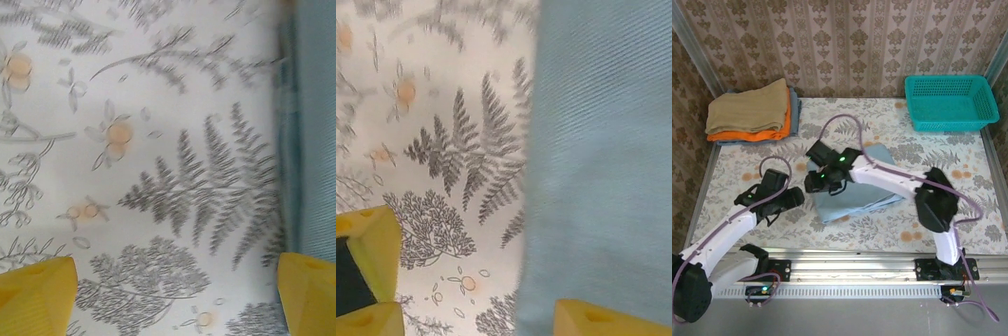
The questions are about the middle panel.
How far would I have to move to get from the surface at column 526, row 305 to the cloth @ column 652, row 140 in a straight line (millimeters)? Somewhere around 110 mm.
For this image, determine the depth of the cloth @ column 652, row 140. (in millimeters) 174 mm from the camera.
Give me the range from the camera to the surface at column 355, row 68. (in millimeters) I'd say 230 mm.
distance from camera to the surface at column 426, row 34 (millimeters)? About 208 mm.
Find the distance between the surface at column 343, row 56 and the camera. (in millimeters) It's roughly 231 mm from the lens.
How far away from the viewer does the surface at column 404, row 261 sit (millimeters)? Estimated at 238 mm.
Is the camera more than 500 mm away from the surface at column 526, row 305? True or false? False.
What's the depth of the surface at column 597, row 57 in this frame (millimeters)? 177 mm, roughly.
